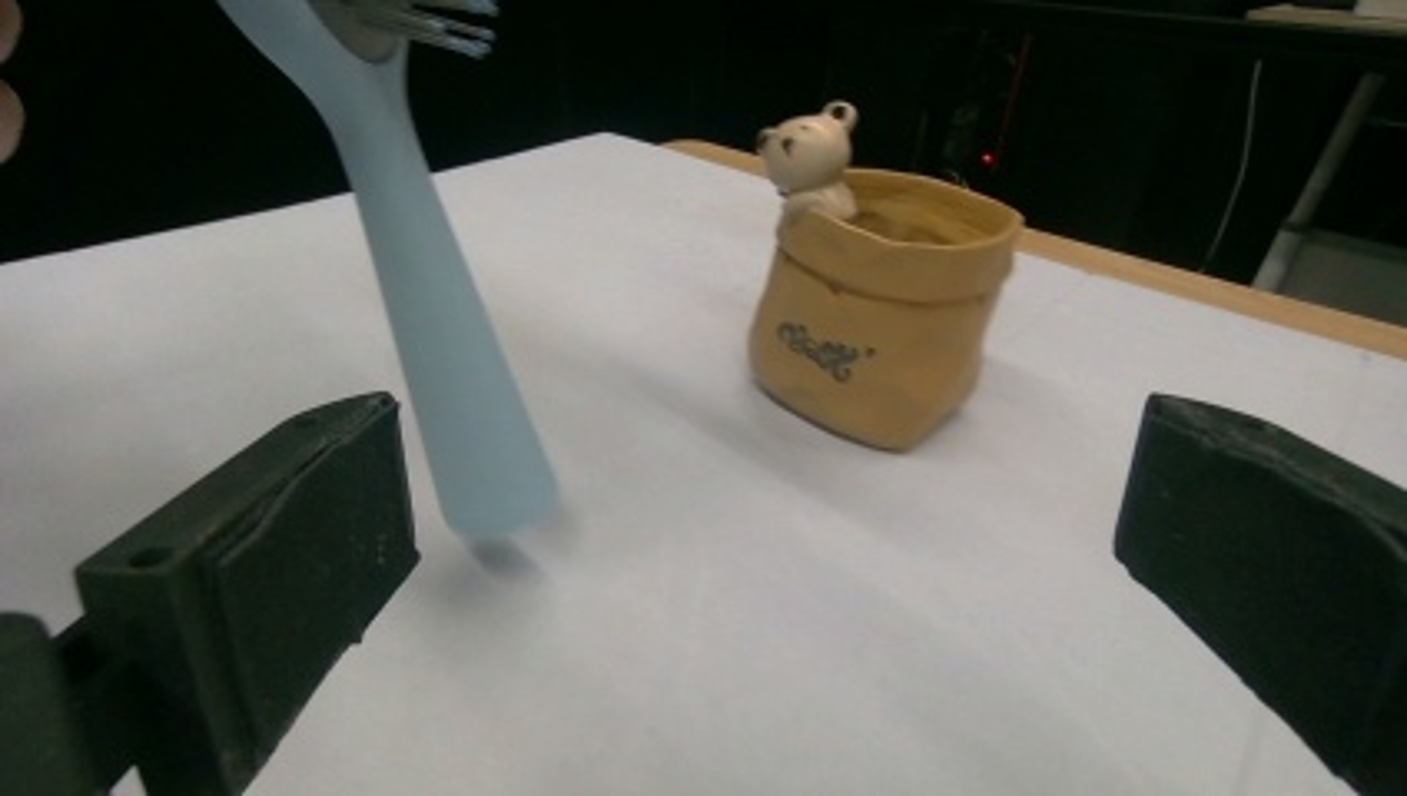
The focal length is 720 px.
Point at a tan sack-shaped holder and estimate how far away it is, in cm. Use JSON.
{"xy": [887, 276], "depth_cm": 21.9}
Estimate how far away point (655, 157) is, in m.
0.535
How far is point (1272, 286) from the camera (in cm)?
132.8
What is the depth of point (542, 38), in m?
1.236
